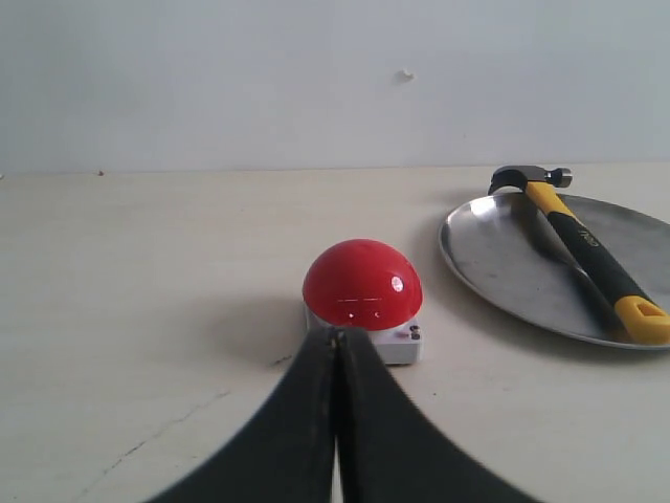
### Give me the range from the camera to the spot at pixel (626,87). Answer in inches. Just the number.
26.2

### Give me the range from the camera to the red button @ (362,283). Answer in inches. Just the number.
13.6

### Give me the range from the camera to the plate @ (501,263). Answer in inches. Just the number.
19.5

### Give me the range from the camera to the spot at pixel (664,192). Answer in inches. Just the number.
25.0

